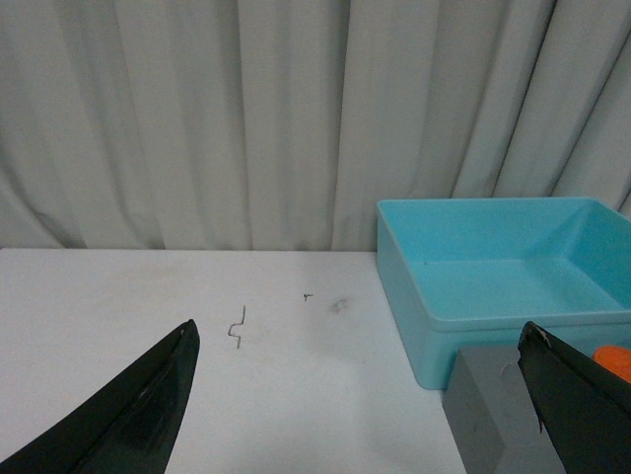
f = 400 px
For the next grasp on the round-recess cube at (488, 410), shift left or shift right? Right, judging by the image.
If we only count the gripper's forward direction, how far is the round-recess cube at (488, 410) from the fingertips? I'd say 0.107 m.
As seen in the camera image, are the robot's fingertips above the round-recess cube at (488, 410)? Yes.
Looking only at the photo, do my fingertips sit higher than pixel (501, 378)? Yes.
